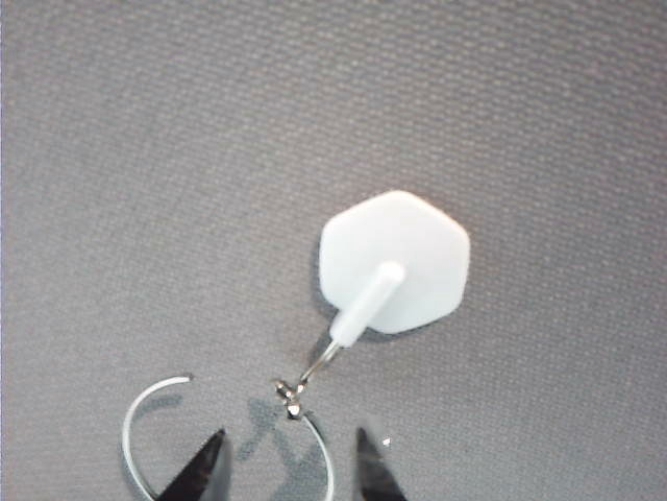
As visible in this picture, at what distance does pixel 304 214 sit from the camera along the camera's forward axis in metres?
0.096

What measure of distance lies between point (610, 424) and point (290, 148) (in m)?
0.093

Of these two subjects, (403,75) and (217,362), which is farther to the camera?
(217,362)

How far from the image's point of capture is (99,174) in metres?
0.097

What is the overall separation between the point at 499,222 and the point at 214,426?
8.7 centimetres

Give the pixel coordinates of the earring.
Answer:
(224, 444)

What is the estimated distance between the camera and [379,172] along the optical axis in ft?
0.297

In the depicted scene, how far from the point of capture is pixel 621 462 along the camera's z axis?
11.1 cm

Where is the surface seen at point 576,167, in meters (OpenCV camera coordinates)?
(0.043, -0.015, 0.086)

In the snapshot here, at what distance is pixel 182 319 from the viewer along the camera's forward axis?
0.360ft

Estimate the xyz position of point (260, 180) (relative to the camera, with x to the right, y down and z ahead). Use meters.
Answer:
(-0.016, -0.014, 0.094)

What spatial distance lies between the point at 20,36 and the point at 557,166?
0.333ft

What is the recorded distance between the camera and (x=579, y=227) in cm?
9.0

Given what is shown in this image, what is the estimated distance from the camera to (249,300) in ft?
0.346

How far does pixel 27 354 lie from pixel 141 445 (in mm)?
37

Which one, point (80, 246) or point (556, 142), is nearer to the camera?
point (556, 142)

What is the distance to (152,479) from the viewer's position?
13.3 cm

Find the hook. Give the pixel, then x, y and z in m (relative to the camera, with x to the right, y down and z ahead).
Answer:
(394, 263), at (0.011, 0.003, 0.095)
